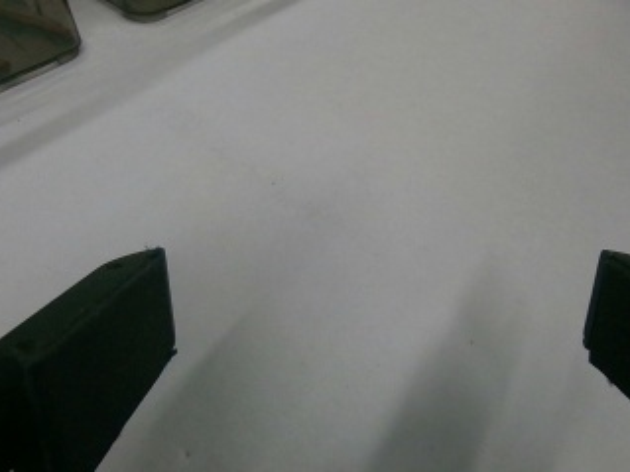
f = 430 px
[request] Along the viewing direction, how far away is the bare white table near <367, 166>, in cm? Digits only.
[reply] 15.4
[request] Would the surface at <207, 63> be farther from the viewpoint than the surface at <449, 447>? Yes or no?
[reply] yes
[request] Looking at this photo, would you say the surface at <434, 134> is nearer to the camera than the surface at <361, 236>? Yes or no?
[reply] no
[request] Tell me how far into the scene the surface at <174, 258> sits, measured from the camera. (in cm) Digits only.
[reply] 12.5
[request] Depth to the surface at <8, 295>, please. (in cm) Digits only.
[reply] 11.4
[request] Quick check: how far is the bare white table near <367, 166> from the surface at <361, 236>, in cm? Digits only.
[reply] 3.2
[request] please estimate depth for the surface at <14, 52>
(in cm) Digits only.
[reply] 15.2
